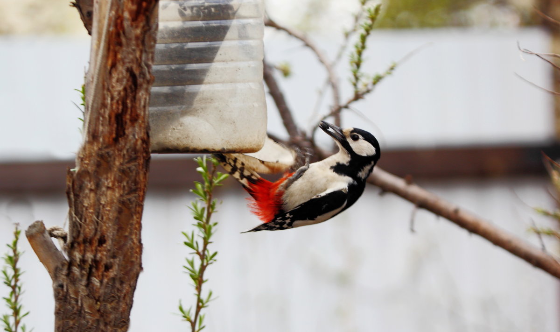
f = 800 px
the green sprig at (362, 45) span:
10.1 cm
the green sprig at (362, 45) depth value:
90.8 cm
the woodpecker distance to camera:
95.8 cm
